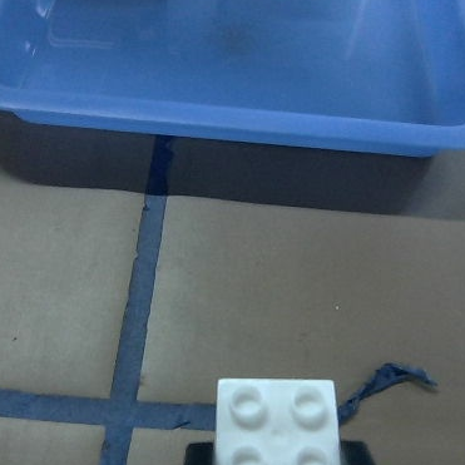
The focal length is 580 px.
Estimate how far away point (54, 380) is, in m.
0.22
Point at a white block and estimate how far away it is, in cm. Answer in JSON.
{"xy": [276, 448], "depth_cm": 14.9}
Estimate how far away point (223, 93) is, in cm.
31.1
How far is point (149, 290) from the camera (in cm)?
24.5
